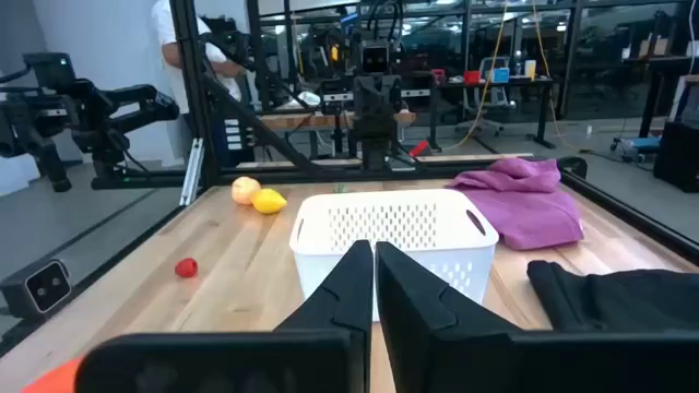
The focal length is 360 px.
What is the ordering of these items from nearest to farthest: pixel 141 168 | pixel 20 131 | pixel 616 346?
pixel 616 346 → pixel 20 131 → pixel 141 168

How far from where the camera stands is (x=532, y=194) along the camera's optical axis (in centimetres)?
58.5

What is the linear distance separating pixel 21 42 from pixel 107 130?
3.81 metres

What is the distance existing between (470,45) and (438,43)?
33.6 centimetres

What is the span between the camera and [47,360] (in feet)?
1.06

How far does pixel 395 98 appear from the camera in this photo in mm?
553

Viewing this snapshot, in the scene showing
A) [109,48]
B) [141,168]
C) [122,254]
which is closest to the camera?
[122,254]

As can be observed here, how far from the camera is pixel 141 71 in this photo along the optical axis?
356.5 centimetres

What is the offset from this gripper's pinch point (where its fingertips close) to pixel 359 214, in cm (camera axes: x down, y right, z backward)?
(0.5, 0.5, -34.3)

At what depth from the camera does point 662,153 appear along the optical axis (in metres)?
3.08

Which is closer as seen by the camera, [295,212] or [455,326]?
[455,326]

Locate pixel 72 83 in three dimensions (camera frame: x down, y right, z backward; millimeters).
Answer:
(-227, -558, -713)

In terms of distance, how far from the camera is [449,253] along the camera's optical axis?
30.9 centimetres

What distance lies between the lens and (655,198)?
8.800 ft

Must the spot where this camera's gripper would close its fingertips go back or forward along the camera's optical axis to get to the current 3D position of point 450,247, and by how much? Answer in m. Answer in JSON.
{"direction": "forward", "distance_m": 0.199}

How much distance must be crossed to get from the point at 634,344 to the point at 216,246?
53.5 cm

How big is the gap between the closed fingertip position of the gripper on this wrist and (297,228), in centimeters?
26.0

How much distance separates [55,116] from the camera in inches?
29.08

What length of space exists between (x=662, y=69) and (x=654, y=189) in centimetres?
126.2

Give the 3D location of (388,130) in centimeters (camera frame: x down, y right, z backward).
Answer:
(-13.3, 8.2, -72.8)

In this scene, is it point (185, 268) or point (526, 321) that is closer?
point (526, 321)

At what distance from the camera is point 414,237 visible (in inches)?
18.08

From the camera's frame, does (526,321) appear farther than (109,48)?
No

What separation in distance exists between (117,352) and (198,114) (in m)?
0.78

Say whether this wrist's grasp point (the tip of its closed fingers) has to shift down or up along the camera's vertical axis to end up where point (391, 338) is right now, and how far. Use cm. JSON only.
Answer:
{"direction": "down", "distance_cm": 1.8}

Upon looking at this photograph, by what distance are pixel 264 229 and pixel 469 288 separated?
1.117 feet

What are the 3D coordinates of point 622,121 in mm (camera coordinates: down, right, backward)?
(-843, 3125, -4010)
